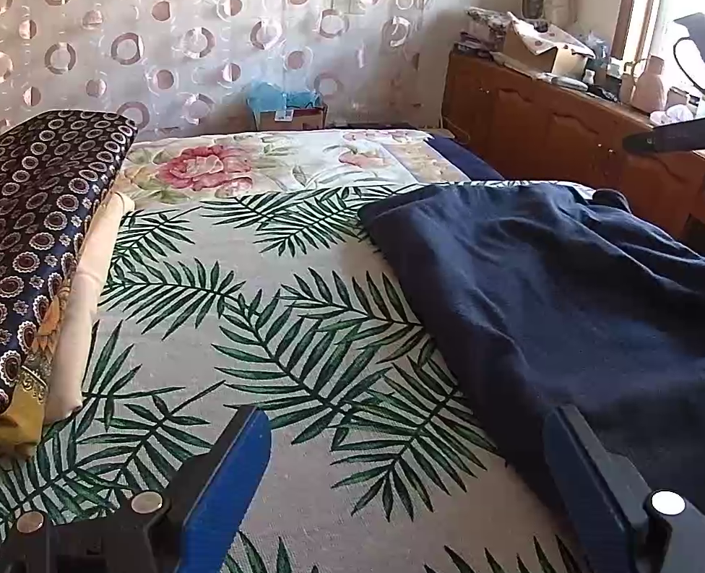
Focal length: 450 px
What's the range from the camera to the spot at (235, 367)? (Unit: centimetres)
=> That's 22.6 centimetres.
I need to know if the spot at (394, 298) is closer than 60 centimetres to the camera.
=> yes
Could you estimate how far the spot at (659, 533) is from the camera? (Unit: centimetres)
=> 5.7 centimetres.
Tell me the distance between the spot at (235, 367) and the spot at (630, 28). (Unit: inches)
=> approx 81.7 inches
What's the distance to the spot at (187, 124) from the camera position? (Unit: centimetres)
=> I'd estimate 183.8 centimetres.
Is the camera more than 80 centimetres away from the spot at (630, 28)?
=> yes
